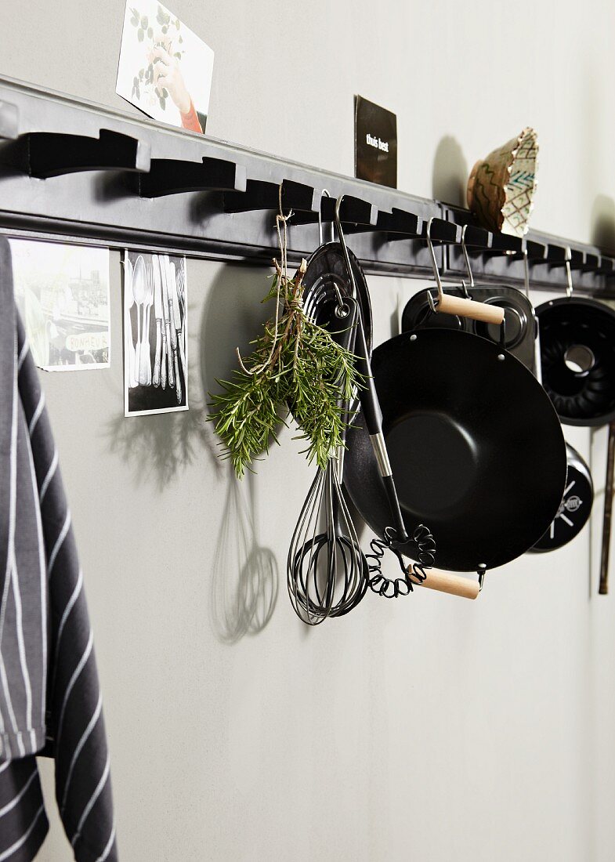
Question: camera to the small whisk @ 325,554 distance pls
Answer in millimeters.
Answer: 1294 mm

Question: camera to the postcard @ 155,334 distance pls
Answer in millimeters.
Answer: 1063 mm

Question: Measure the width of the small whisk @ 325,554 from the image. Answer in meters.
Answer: 0.078 m

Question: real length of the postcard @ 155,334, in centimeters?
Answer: 14.5 cm

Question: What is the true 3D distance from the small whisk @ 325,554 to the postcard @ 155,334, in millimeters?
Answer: 362 mm

